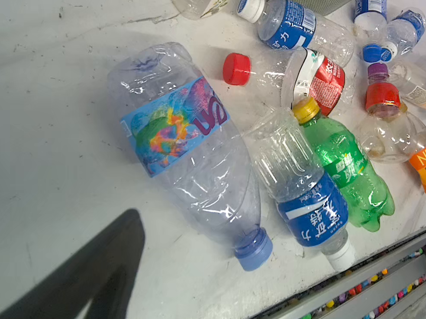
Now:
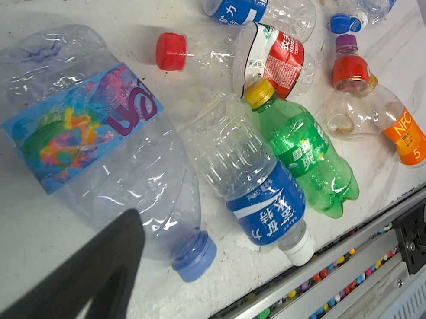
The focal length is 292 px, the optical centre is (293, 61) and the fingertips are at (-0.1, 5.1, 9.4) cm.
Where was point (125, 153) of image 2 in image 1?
[205, 149]
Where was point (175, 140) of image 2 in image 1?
[240, 144]
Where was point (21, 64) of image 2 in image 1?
[132, 71]
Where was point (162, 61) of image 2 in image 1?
[229, 76]
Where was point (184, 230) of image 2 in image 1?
[241, 226]
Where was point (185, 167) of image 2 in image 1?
[248, 167]
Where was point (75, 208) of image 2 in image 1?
[172, 190]
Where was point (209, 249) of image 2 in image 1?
[266, 243]
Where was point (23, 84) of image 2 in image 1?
[140, 86]
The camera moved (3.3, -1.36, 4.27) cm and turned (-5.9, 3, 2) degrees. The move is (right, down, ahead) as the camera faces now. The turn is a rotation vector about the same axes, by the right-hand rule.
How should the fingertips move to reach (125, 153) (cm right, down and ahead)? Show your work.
Match in image 1: (205, 149)
Lens distortion: small
With the camera's turn undone = (205, 149) rotated by (5.9, -3, -2) degrees = (193, 121)
Parallax in x = 193 - 125 = 68 px
Pixels from centre = 193 - 293 = -100 px
Depth = (focal length * move right - pixels from centre * move ahead) / parallax = (292 * 3.3 - (-100) * 4.27) / 68 = (963.6 - (-427)) / 68 = 1390.6 / 68 = 20.4 cm
Right of the camera ~ -11.7 cm
Down from the camera ~ 6.0 cm
From the fingertips = (right, down, depth) - fingertips = (-11.7, 6.0, 20.4) - (-0.1, 5.1, 9.4) = (-11.6, 0.9, 11.0) cm
Between the fingers? no
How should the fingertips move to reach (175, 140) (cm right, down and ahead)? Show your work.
Match in image 1: (240, 144)
Lens distortion: small
With the camera's turn undone = (240, 144) rotated by (5.9, -3, -2) degrees = (228, 115)
Parallax in x = 228 - 175 = 53 px
Pixels from centre = 228 - 293 = -65 px
Depth = (focal length * move right - pixels from centre * move ahead) / parallax = (292 * 3.3 - (-65) * 4.27) / 53 = (963.6 - (-277.55)) / 53 = 1241.15 / 53 = 23.4 cm
Right of the camera ~ -9.4 cm
Down from the camera ~ 5.9 cm
From the fingertips = (right, down, depth) - fingertips = (-9.4, 5.9, 23.4) - (-0.1, 5.1, 9.4) = (-9.3, 0.8, 14.0) cm
Between the fingers? no
